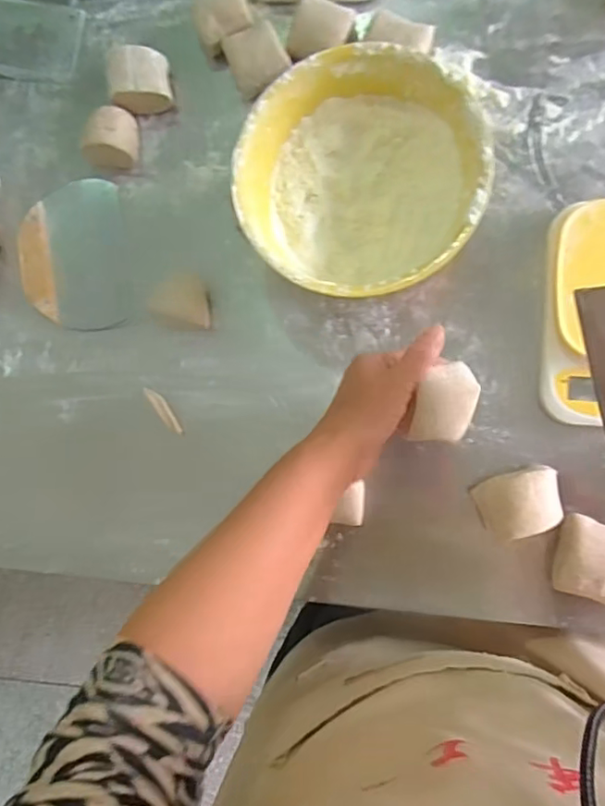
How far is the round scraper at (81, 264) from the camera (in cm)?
59.2
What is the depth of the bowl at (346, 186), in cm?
50.2
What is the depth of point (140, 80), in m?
0.553
